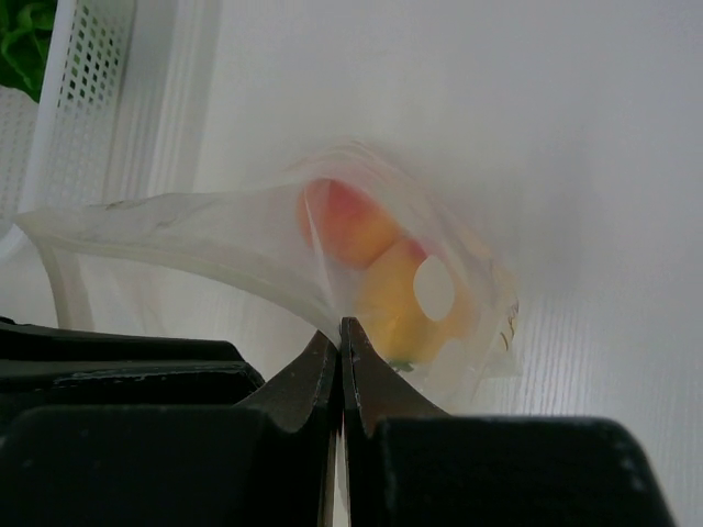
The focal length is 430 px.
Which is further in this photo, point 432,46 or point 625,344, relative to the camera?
point 432,46

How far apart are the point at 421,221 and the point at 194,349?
0.757 ft

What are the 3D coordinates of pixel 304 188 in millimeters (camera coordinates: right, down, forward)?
(-40, -67, 367)

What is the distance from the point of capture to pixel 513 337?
1.048ft

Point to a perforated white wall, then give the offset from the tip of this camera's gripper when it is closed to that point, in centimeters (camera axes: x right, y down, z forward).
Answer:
[110, 88], offset (-21.7, -18.4, 24.0)

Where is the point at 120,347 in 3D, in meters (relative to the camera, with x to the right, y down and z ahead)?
(-0.080, 0.028, 0.148)

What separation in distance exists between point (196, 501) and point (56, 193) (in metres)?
0.371

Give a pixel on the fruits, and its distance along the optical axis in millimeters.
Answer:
(395,302), 335 millimeters

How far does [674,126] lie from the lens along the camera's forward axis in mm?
314

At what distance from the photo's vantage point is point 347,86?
0.369 m

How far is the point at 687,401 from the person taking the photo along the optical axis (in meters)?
0.293

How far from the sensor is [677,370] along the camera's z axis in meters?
0.296

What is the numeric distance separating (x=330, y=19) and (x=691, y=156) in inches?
12.18

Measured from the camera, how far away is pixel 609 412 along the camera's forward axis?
30.1 centimetres

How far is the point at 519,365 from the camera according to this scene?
0.317m

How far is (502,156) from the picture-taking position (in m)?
0.336

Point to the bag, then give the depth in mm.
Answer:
(220, 236), 367 mm

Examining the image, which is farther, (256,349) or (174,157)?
(174,157)

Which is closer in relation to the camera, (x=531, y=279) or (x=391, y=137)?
(x=531, y=279)

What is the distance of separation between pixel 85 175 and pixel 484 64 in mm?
348
